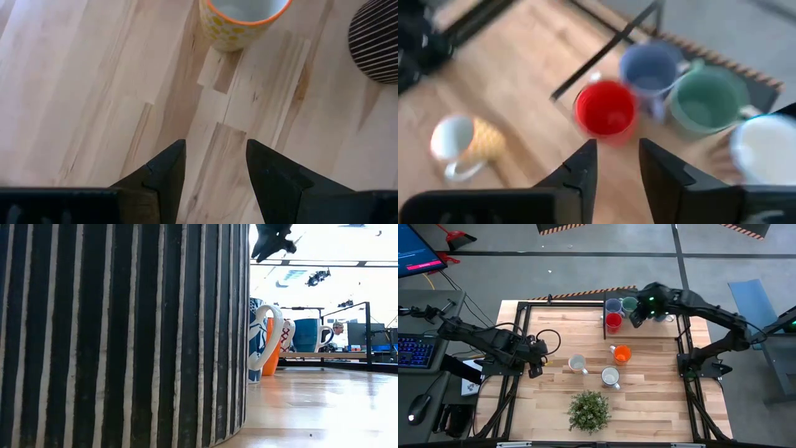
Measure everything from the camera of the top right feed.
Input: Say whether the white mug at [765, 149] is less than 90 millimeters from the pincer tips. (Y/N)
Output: N.
